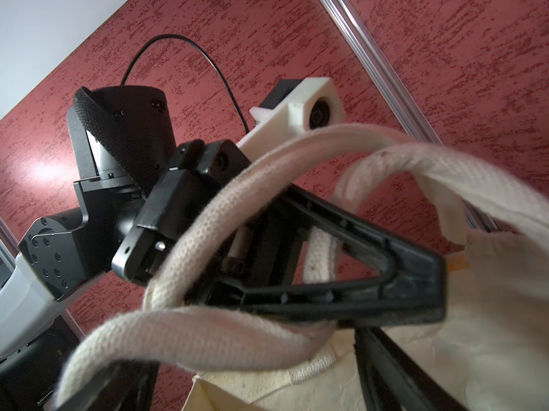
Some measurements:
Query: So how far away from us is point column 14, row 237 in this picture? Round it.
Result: 23 inches
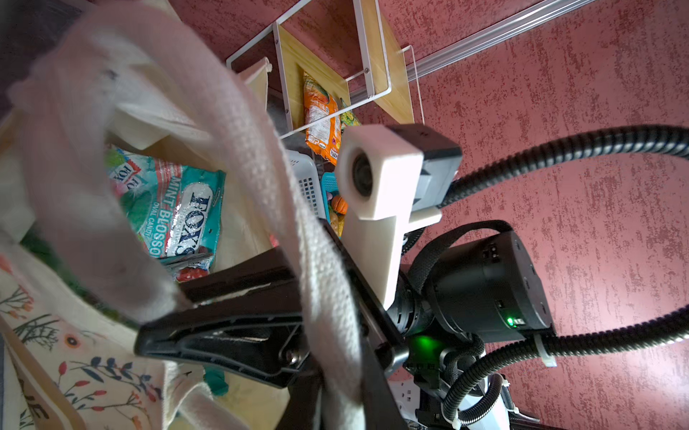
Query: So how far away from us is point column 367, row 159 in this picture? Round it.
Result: 4 inches
